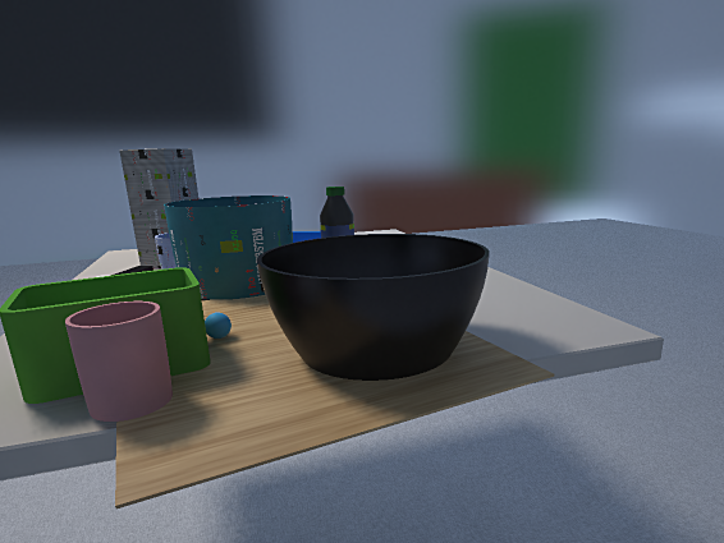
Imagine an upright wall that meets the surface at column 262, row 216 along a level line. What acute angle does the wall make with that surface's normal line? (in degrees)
89
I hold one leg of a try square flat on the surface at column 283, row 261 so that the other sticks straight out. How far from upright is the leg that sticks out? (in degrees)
82
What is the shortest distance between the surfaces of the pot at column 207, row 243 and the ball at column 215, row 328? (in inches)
5.7
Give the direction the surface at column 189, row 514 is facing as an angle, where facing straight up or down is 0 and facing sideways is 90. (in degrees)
0
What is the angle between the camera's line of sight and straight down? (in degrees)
77
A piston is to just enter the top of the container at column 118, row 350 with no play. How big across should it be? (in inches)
2.4
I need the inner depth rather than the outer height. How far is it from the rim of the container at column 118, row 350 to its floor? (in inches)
2.8
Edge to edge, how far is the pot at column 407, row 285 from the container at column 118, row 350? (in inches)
3.4
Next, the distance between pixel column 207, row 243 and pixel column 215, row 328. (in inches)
7.4
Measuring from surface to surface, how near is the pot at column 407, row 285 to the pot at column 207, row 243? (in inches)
6.2
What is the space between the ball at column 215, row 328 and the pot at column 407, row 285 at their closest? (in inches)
2.9
